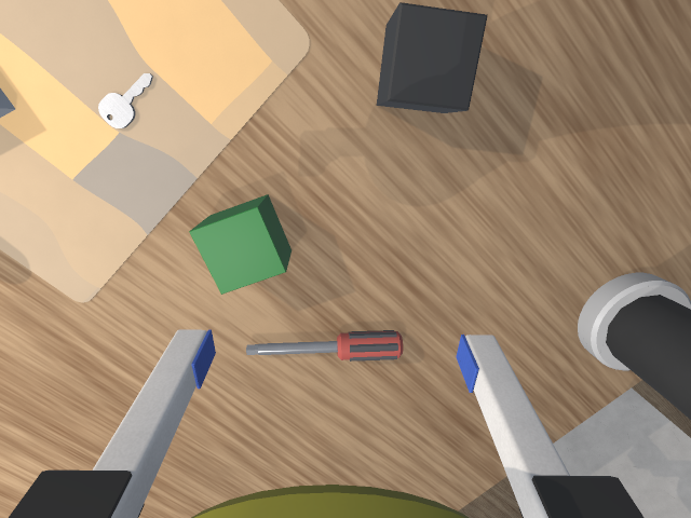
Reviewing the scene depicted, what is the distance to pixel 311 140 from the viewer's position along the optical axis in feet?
0.895

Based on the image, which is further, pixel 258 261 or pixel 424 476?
pixel 424 476

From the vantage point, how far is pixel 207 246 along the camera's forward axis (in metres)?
0.245

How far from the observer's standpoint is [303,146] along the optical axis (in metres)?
0.274

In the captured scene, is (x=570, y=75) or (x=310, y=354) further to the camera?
(x=310, y=354)

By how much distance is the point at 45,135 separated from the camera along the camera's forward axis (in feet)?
0.856

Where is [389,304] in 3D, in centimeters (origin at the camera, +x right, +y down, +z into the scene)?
(3.8, 4.0, 32.2)

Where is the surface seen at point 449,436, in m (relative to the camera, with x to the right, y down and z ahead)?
(0.107, 0.182, 0.377)

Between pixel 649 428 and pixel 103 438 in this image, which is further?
pixel 649 428

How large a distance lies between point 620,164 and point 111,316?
0.434 metres

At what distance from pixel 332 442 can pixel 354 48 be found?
352 mm

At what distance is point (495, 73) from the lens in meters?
0.264

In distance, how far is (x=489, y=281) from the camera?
1.050 ft

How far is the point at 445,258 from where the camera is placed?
12.23 inches

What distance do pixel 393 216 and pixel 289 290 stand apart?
4.21 inches

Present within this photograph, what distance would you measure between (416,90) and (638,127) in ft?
0.638

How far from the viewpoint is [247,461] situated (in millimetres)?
373
